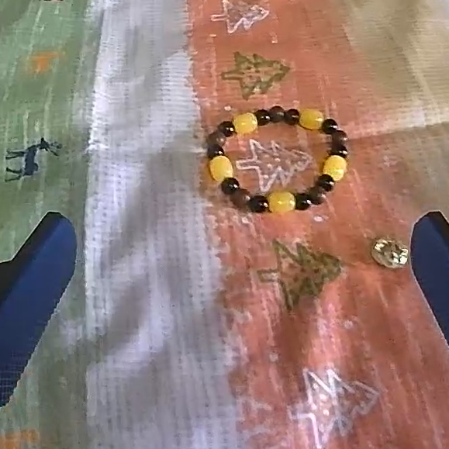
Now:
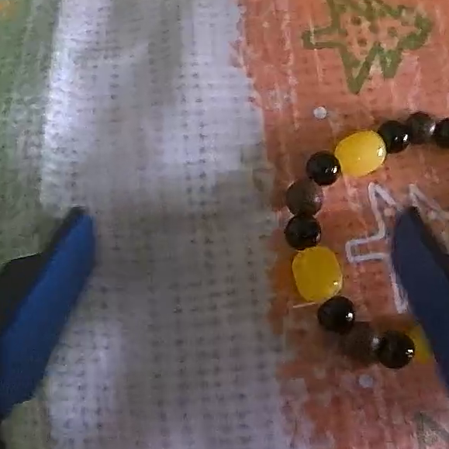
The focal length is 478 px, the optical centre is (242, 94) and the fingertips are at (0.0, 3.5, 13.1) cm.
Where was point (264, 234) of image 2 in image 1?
[198, 157]
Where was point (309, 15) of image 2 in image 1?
[225, 65]
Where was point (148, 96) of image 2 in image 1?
[144, 98]
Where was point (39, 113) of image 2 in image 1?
[90, 101]
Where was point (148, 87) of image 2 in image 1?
[144, 94]
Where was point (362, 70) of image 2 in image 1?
[250, 90]
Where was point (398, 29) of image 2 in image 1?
[270, 72]
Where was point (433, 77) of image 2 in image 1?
[287, 93]
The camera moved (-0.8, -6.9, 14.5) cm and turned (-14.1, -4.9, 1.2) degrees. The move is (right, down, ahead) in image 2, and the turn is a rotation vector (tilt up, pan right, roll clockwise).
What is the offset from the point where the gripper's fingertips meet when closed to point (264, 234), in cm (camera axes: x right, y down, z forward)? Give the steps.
Match in image 1: (198, 157)
Lens distortion: small
Corrected for the turn = (198, 157) rotated by (14.1, 4.9, -1.2) degrees = (239, 39)
Shift in y = 39 - 234 = -195 px
Pixels from centre = 39 - 94 = -55 px
Depth = (focal length · move down - pixels from centre · move ahead) / shift = (478 · (-6.9) - (-55) · 14.5) / (-195) = (-3298.2 - (-797.5)) / (-195) = -2500.7 / (-195) = 12.8 cm
Right of the camera ≈ 0.6 cm
Down from the camera ≈ 3.9 cm
Offset = (right, down, depth) - fingertips = (0.6, 3.9, 12.8) - (0.0, 3.5, 13.1) = (0.6, 0.4, -0.3) cm
Is that point where the fingertips would close? yes
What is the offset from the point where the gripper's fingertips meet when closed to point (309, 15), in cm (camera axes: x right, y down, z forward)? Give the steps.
Match in image 1: (225, 65)
Lens distortion: small
Corrected for the turn = (225, 65) rotated by (14.1, 4.9, -1.2) degrees = (264, -58)
Shift in y = -58 - 15 = -73 px
Pixels from centre = -58 - 94 = -152 px
Depth = (focal length · move down - pixels from centre · move ahead) / shift = (478 · (-6.9) - (-152) · 14.5) / (-73) = (-3298.2 - (-2204)) / (-73) = -1094.2 / (-73) = 15.0 cm
Right of the camera = (x - centre x) · depth / focal length = (309 - 242) · 15.0 / 478 = 2.1 cm
Down from the camera = (y - centre y) · depth / focal length = (15 - 94) · 15.0 / 478 = -2.5 cm
Offset = (right, down, depth) - fingertips = (2.1, -2.5, 15.0) - (0.0, 3.5, 13.1) = (2.1, -6.0, 1.9) cm
Is that point where the fingertips would close? no
